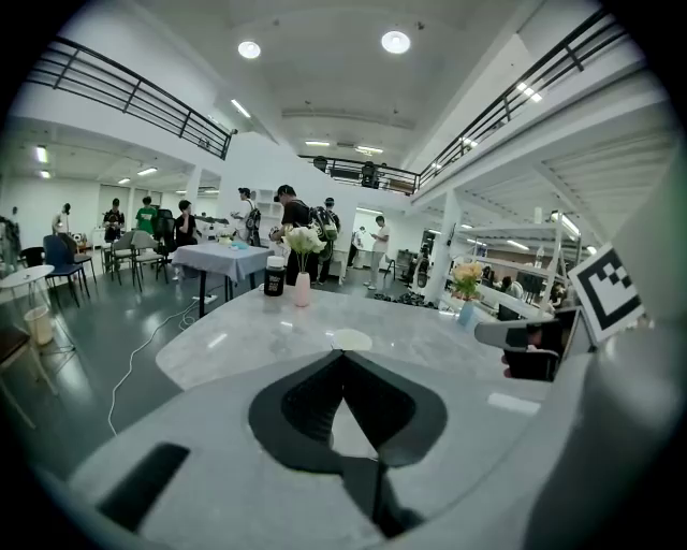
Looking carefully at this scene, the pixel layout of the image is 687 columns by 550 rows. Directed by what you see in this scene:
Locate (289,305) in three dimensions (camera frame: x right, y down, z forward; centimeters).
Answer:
(-20.2, 13.1, 58.5)

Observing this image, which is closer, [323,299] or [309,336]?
[309,336]

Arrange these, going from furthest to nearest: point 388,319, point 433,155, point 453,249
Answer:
point 433,155
point 453,249
point 388,319

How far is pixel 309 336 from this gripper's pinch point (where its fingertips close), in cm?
35.8

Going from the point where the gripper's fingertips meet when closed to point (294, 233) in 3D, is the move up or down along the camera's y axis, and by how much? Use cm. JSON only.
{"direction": "up", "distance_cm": 18.5}

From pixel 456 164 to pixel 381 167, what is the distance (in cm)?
311.5

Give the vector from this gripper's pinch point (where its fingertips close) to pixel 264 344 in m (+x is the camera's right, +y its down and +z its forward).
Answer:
(-0.199, 0.126, 0.244)

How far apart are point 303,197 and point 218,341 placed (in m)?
3.81

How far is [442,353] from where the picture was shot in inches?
16.57

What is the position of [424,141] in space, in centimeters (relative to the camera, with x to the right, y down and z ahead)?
(282.9, -450.9, 439.9)

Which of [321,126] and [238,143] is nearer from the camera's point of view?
[238,143]

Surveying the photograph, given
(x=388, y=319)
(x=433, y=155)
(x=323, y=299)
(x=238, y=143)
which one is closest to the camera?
(x=388, y=319)

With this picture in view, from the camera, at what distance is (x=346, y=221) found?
3726 mm

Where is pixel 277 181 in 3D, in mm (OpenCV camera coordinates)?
(-1584, -2173, 3478)

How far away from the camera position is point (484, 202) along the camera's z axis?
2.88 metres

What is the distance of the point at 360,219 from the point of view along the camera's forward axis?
5.82 m

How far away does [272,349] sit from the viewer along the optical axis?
344mm

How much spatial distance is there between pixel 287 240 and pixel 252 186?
161.48 inches

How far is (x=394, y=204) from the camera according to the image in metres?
4.97

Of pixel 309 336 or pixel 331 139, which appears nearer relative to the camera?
pixel 309 336

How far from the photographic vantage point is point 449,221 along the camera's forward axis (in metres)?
2.65

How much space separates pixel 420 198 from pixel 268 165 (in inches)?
164.49

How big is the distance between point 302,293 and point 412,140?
787.3 cm

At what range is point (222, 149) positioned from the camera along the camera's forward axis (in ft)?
11.02

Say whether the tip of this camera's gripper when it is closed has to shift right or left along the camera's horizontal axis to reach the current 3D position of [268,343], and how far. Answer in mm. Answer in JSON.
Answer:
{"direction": "left", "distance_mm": 192}

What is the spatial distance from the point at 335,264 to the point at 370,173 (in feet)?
11.76

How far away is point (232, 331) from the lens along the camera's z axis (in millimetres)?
364
